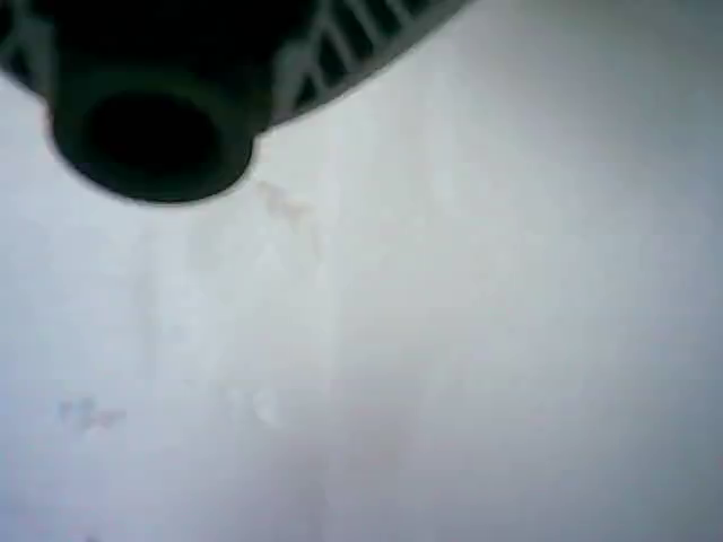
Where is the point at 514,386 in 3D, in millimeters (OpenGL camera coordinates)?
(65, -54, -237)

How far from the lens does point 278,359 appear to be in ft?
0.74

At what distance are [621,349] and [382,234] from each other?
125 millimetres

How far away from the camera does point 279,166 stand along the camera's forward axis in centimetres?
20.8

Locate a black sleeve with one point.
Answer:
[153,140]

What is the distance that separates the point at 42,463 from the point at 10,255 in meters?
0.09

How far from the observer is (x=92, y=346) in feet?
0.71

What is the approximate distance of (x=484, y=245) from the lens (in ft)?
0.73

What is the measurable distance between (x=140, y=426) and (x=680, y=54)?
0.921 feet

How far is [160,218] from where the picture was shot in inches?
8.19

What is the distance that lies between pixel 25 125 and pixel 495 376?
0.22m

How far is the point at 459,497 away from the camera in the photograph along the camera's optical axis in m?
0.24

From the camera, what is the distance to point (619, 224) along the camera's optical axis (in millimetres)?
226

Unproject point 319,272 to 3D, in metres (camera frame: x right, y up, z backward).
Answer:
(-0.023, -0.001, -0.218)

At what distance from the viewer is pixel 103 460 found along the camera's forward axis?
226mm
